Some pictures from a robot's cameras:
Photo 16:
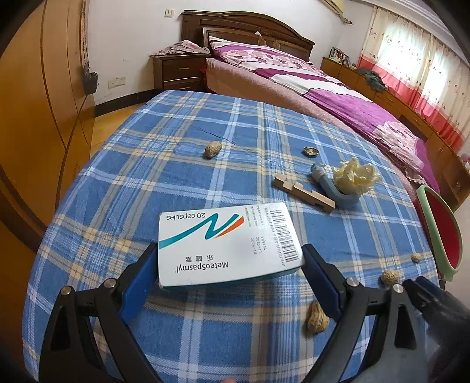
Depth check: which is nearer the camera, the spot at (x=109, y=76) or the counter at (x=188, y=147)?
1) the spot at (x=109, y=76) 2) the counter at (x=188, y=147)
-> 2) the counter at (x=188, y=147)
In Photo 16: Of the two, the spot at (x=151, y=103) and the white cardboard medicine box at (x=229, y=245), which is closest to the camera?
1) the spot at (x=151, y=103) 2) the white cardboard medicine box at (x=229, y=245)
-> 2) the white cardboard medicine box at (x=229, y=245)
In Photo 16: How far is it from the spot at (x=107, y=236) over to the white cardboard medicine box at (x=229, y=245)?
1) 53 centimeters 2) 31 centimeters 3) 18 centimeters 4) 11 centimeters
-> 4) 11 centimeters
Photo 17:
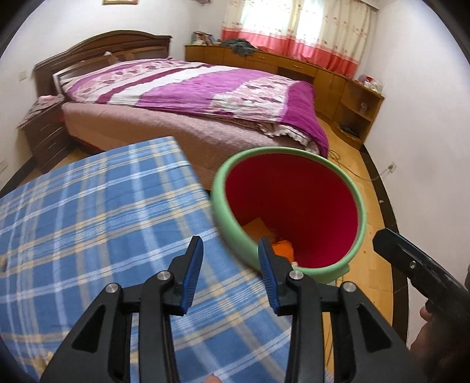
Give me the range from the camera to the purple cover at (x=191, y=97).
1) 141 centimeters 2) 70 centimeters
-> 2) 70 centimeters
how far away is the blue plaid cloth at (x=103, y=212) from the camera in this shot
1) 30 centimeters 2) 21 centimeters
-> 2) 21 centimeters
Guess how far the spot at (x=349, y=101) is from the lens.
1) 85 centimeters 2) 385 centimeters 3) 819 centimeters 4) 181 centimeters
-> 4) 181 centimeters
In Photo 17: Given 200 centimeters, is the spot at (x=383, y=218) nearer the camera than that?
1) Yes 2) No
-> 1) Yes
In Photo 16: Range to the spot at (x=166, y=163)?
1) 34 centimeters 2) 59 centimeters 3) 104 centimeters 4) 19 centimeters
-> 4) 19 centimeters
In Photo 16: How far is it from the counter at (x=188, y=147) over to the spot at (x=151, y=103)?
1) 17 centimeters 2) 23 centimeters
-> 1) 17 centimeters
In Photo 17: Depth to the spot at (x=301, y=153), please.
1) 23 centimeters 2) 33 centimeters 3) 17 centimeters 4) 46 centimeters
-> 2) 33 centimeters
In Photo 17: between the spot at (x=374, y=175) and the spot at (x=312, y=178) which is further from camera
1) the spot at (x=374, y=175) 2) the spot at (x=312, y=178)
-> 1) the spot at (x=374, y=175)
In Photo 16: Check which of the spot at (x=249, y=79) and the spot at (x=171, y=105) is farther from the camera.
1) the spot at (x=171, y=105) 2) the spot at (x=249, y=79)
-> 2) the spot at (x=249, y=79)
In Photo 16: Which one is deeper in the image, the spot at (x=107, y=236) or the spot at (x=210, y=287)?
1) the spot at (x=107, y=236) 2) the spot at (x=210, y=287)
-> 1) the spot at (x=107, y=236)
